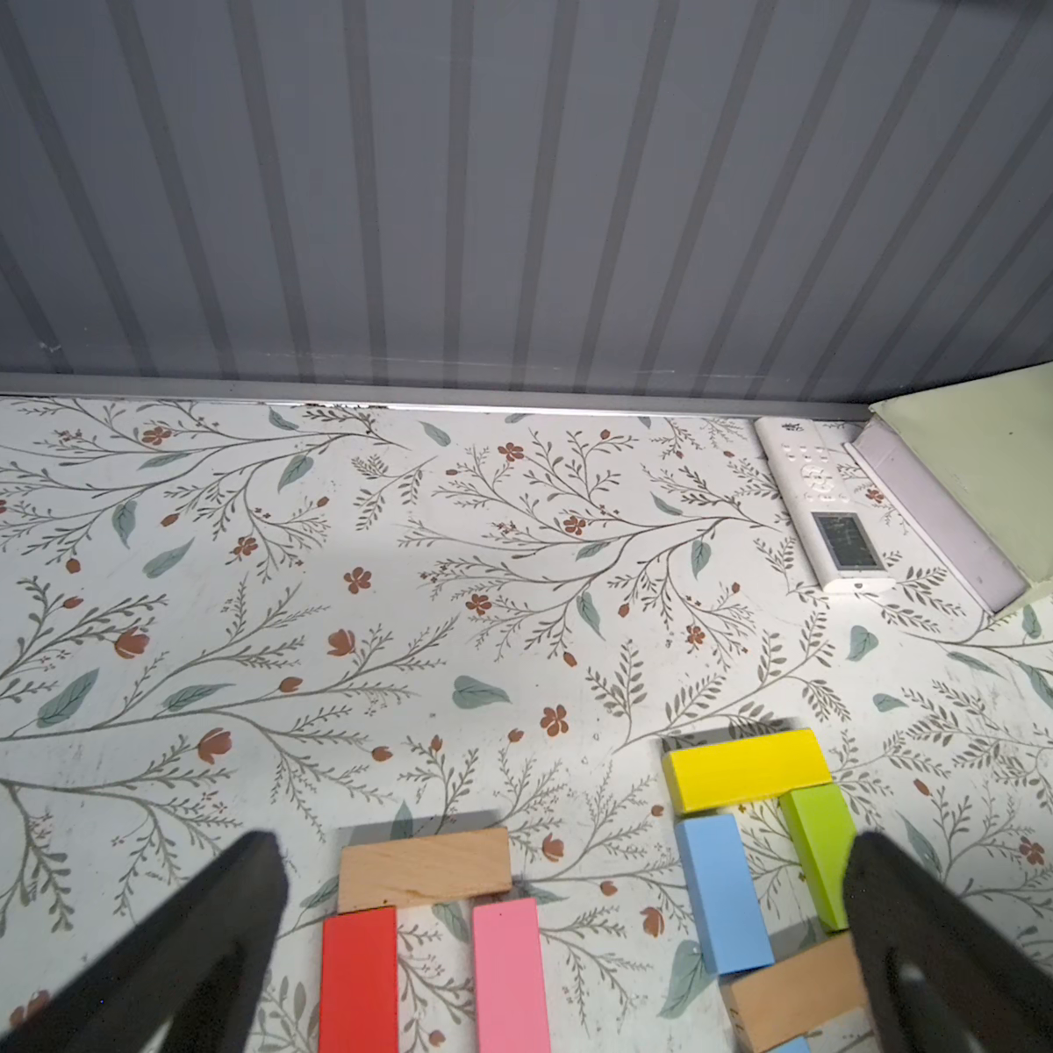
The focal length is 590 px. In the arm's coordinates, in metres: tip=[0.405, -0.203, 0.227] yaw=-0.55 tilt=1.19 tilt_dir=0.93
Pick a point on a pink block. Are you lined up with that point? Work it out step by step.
Pink block: pixel (512, 1014)
Where the gripper would land, going straight down: (463, 989)
Offset right in the picture: about 0.020 m
Offset up in the picture: about -0.009 m
Picture right, in the arm's axes = (cos(yaw), sin(yaw)) = (cos(-0.55), sin(-0.55)) = (0.853, -0.523)
Picture up, in the arm's axes = (-sin(yaw), cos(yaw)) = (0.523, 0.853)
Move = offset right * picture right + offset up * picture up = 0.020 * (0.853, -0.523) + (-0.009) * (0.523, 0.853) = (0.012, -0.018) m
Target = tip + move = (0.405, -0.203) + (0.012, -0.018) = (0.417, -0.221) m
Length of the move = sqrt(0.012^2 + (-0.018)^2) = 0.022 m
Lined up (within 0.02 m)? 0.022 >= 0.02, so no
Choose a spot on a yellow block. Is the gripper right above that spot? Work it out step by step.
Yellow block: pixel (751, 770)
Where the gripper would land, going straight down: (463, 989)
Offset right in the picture: about 0.144 m
Offset up in the picture: about 0.090 m
Picture right, in the arm's axes = (cos(yaw), sin(yaw)) = (cos(-0.55), sin(-0.55)) = (0.853, -0.523)
Picture up, in the arm's axes = (-sin(yaw), cos(yaw)) = (0.523, 0.853)
Move = offset right * picture right + offset up * picture up = 0.144 * (0.853, -0.523) + 0.090 * (0.523, 0.853) = (0.170, 0.001) m
Target = tip + move = (0.405, -0.203) + (0.170, 0.001) = (0.575, -0.202) m
Length of the move = sqrt(0.170^2 + 0.001^2) = 0.170 m
Lined up (within 0.02 m)? 0.170 >= 0.02, so no
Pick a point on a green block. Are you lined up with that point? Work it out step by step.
Green block: pixel (816, 809)
Where the gripper would land, going straight down: (463, 989)
Offset right in the picture: about 0.177 m
Offset up in the picture: about 0.072 m
Picture right, in the arm's axes = (cos(yaw), sin(yaw)) = (cos(-0.55), sin(-0.55)) = (0.853, -0.523)
Picture up, in the arm's axes = (-sin(yaw), cos(yaw)) = (0.523, 0.853)
Move = offset right * picture right + offset up * picture up = 0.177 * (0.853, -0.523) + 0.072 * (0.523, 0.853) = (0.189, -0.031) m
Target = tip + move = (0.405, -0.203) + (0.189, -0.031) = (0.594, -0.234) m
Length of the move = sqrt(0.189^2 + (-0.031)^2) = 0.192 m
Lined up (within 0.02 m)? 0.192 >= 0.02, so no
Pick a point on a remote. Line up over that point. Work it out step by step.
Remote: pixel (845, 561)
Where the gripper would land, going straight down: (463, 989)
Offset right in the picture: about 0.242 m
Offset up in the picture: about 0.228 m
Picture right, in the arm's axes = (cos(yaw), sin(yaw)) = (cos(-0.55), sin(-0.55)) = (0.853, -0.523)
Picture up, in the arm's axes = (-sin(yaw), cos(yaw)) = (0.523, 0.853)
Move = offset right * picture right + offset up * picture up = 0.242 * (0.853, -0.523) + 0.228 * (0.523, 0.853) = (0.326, 0.068) m
Target = tip + move = (0.405, -0.203) + (0.326, 0.068) = (0.731, -0.135) m
Length of the move = sqrt(0.326^2 + 0.068^2) = 0.333 m
Lined up before the move (within 0.02 m)? 0.333 >= 0.02, so no
